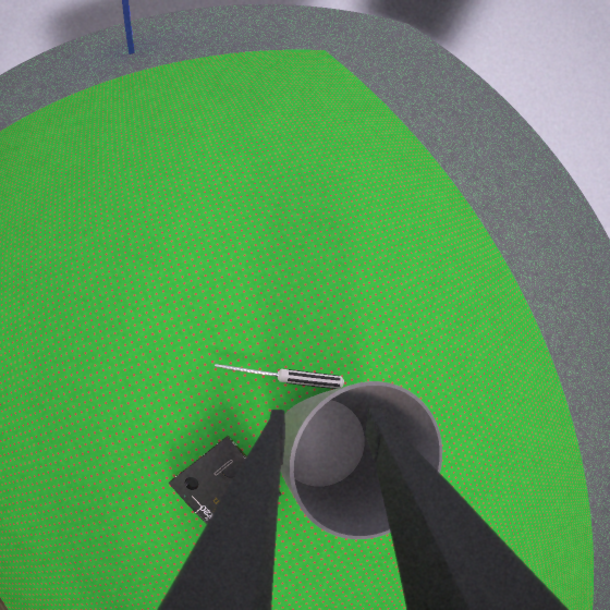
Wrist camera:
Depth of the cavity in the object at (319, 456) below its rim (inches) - 5 inches
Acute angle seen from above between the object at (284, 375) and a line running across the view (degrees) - 6°
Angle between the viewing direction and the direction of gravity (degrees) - 23°
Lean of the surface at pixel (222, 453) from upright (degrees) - 90°
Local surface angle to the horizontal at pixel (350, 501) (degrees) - 88°
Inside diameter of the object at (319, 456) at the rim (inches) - 4 inches
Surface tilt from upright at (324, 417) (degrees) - 90°
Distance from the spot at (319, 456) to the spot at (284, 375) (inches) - 4 inches
